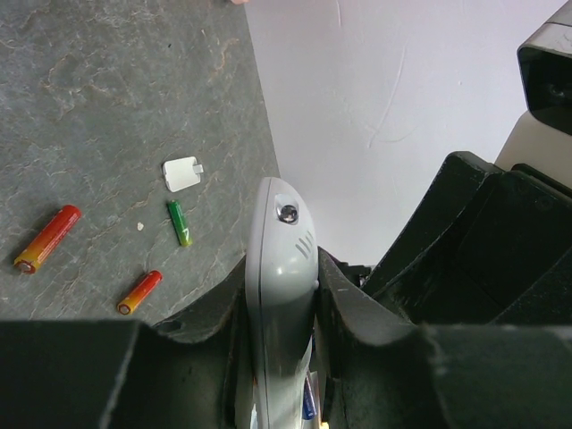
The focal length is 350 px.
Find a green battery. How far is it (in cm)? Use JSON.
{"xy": [177, 218], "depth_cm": 30.9}
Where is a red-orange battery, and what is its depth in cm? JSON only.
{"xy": [30, 259], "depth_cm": 17.0}
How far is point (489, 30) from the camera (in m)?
0.61
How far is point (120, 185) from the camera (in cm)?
25.2
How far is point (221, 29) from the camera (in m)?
0.50
